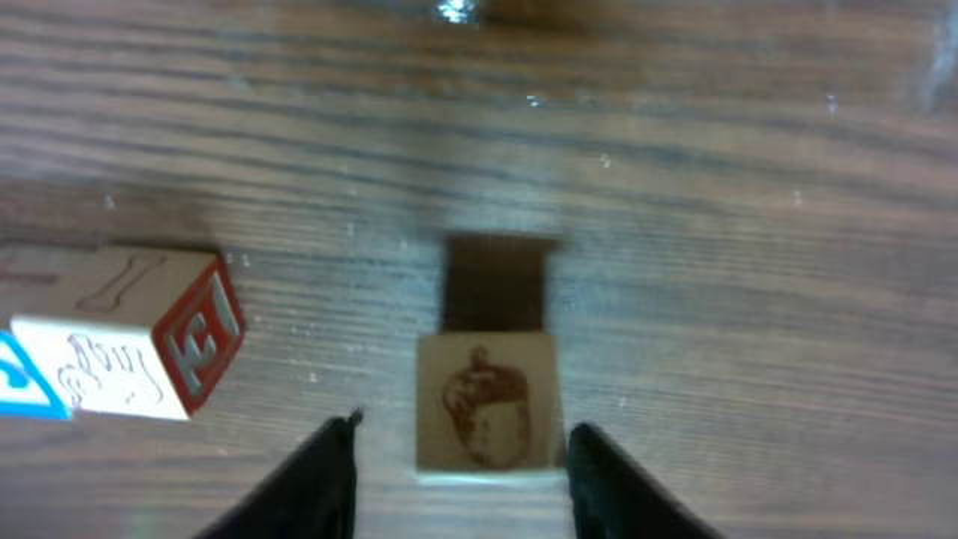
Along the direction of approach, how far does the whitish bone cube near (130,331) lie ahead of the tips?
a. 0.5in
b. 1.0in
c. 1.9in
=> a.
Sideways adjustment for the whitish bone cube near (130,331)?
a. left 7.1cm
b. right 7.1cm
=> a.
